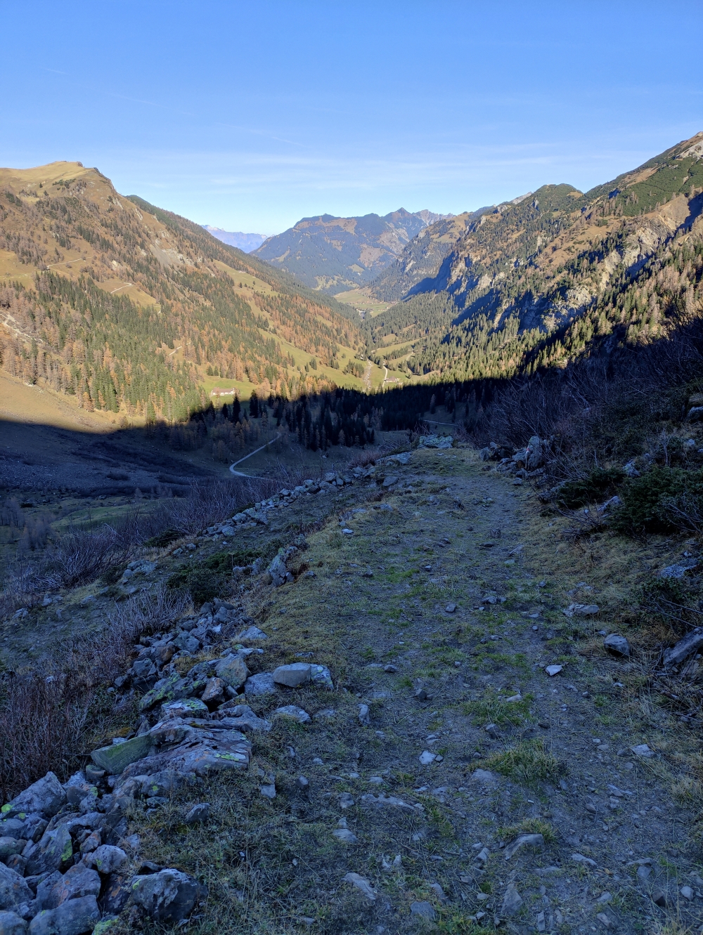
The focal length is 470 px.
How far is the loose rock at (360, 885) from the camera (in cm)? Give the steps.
Endpoints: (345, 874), (376, 896)
True size ≈ 32.4 cm
Size in the image = √((376 − 345)² + (896 − 874)²) = 38 px
Depth = focal length × true size / size in the image = 470 × 32.4 / 38 = 400.7 cm
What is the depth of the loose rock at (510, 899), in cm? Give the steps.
Endpoints: (513, 883), (506, 916)
True size ≈ 27.5 cm
Size in the image = √((513 − 506)² + (916 − 883)²) = 34 px
Depth = focal length × true size / size in the image = 470 × 27.5 / 34 = 380.1 cm
